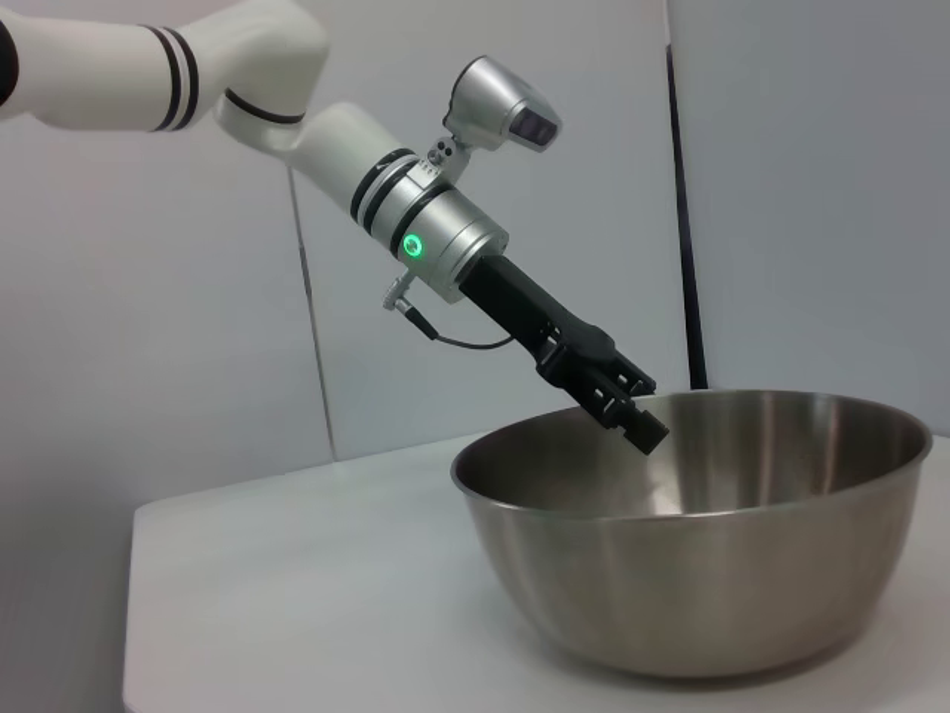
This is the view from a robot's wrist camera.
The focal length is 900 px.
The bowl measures 197 mm across.
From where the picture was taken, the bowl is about 371 mm away.
